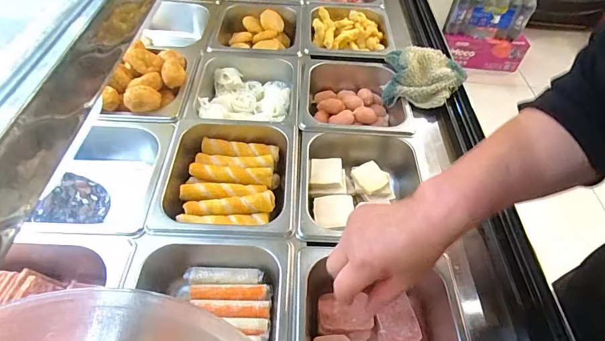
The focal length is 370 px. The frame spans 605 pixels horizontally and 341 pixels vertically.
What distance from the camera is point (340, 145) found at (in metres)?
0.52

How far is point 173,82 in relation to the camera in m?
0.54

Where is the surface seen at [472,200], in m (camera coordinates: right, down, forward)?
(0.133, 0.023, 0.294)

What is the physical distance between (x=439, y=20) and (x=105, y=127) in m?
1.88

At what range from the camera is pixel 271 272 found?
0.40 m

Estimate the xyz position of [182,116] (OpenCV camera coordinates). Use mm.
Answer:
(-164, -74, 514)

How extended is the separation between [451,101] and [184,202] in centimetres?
39.9

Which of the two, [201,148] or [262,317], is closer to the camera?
[262,317]

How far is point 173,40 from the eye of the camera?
754 mm

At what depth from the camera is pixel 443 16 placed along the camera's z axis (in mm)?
1929

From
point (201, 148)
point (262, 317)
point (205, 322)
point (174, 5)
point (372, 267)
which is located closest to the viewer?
point (205, 322)

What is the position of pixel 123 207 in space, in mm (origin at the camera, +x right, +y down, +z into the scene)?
(-231, 48, 482)

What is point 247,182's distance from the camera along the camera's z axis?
0.47m

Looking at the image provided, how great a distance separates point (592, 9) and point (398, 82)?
90.99 inches

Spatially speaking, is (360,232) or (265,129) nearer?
(360,232)

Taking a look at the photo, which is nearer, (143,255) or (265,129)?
(143,255)

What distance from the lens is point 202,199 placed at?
1.479 ft

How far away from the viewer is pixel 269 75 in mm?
624

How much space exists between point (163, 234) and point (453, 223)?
0.933ft

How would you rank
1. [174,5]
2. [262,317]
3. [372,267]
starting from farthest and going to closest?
[174,5]
[262,317]
[372,267]

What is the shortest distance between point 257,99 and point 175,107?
13.2cm

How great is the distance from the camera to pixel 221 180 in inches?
18.39

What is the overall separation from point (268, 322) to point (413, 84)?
14.72 inches
